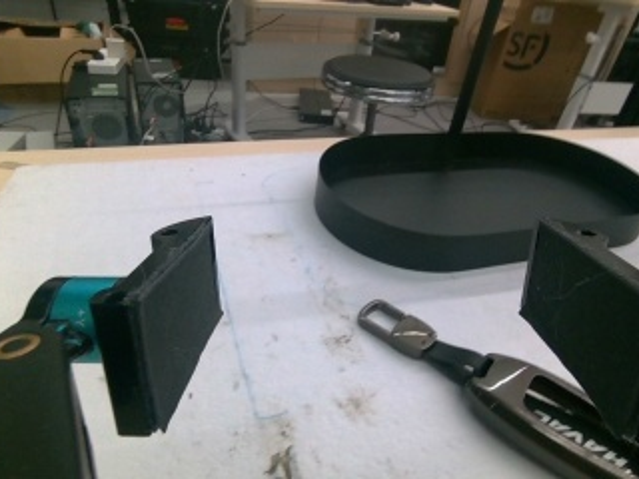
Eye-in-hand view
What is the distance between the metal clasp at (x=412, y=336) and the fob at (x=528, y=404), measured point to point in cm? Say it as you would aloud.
Six centimetres
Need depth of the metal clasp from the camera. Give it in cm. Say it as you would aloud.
Twenty-three centimetres
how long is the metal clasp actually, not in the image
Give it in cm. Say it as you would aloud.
Four centimetres
